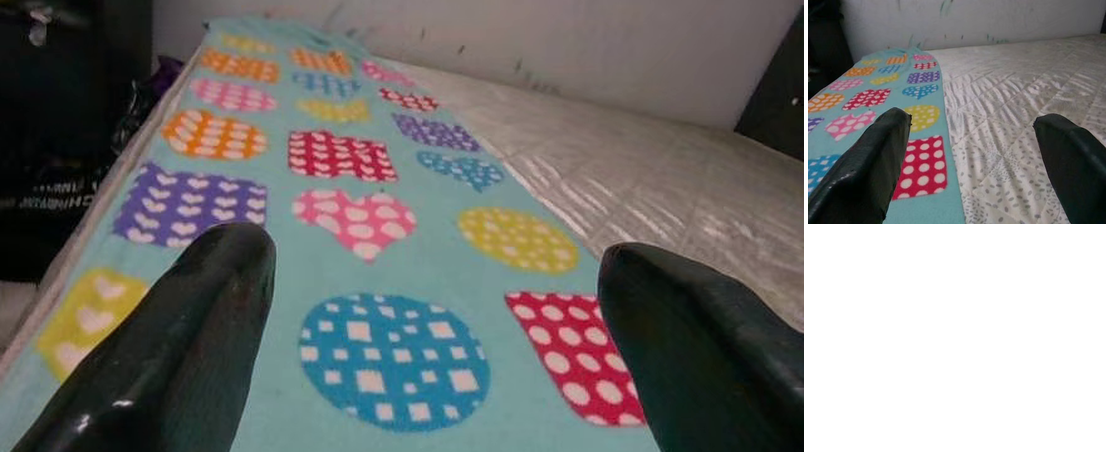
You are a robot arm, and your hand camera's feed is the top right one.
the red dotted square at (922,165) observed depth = 344 millimetres.
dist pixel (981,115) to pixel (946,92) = 190 millimetres.
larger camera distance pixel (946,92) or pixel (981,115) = Pixel (946,92).
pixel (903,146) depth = 93 millimetres.
